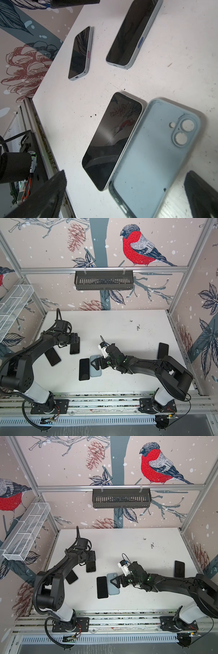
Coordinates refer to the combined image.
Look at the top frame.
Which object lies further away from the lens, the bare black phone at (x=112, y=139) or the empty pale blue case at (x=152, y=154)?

The bare black phone is the more distant one.

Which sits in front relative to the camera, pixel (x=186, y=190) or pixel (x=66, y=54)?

Pixel (x=186, y=190) is closer.

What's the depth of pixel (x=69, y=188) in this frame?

Somewhere near 25.6 cm.

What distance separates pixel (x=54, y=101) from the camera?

I'd say 39.7 cm.

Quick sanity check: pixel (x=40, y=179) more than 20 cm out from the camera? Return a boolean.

true

